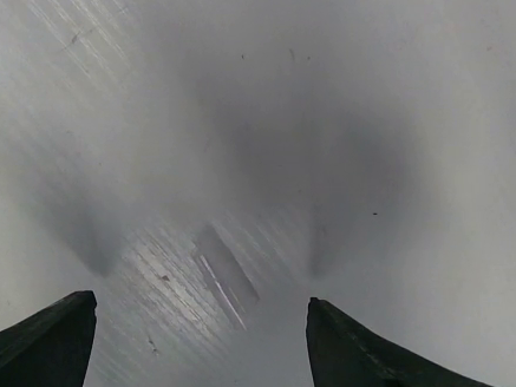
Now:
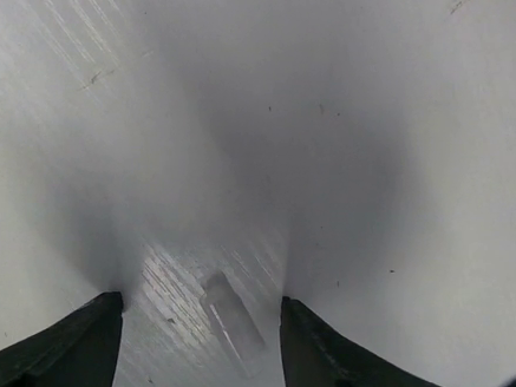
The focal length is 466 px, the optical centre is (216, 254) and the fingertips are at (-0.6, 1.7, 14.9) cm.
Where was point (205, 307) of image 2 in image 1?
[196, 259]
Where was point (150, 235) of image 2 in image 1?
[140, 197]
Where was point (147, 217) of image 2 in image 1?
[135, 182]
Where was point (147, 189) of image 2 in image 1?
[132, 149]
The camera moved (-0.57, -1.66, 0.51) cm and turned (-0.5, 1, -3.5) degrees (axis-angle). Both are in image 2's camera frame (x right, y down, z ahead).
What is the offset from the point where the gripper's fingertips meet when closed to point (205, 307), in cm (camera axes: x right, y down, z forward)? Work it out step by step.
Same point in image 1: (196, 259)
Lens distortion: small
Without the rotation = (196, 259) rotated by (0.5, -1, 3.5) degrees = (188, 253)
Disparity in y = 253 - 307 = -54 px
Pixels from centre = 253 - 254 = -1 px
Depth = (focal length · move down - pixels from centre · move ahead) / disparity = (466 · (-1.66) - (-1) · 0.51) / (-54) = (-773.56 - (-0.51)) / (-54) = -773.05 / (-54) = 14.3 cm
Right of the camera = (x - centre x) · depth / focal length = (205 - 216) · 14.3 / 466 = -0.3 cm
Down from the camera = (y - centre y) · depth / focal length = (307 - 254) · 14.3 / 466 = 1.6 cm
Offset = (right, down, depth) - fingertips = (-0.3, 1.6, 14.3) - (-0.6, 1.7, 14.9) = (0.3, -0.1, -0.6) cm
Is that point where the fingertips would close? yes
